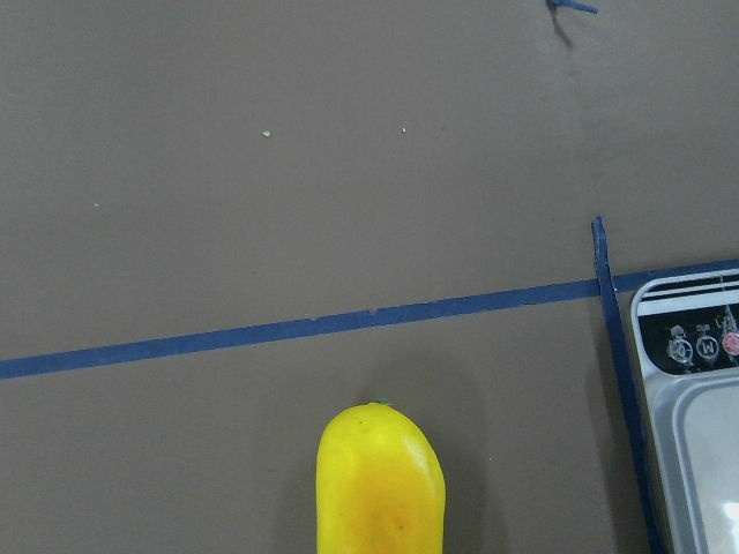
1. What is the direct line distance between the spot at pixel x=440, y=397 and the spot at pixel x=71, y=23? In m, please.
0.305
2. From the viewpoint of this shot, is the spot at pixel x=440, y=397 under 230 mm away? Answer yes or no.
no
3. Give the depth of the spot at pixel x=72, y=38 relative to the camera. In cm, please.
31.2
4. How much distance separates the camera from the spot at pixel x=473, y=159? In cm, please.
31.2
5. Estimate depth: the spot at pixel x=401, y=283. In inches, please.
11.9
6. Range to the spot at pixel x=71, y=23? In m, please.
0.314
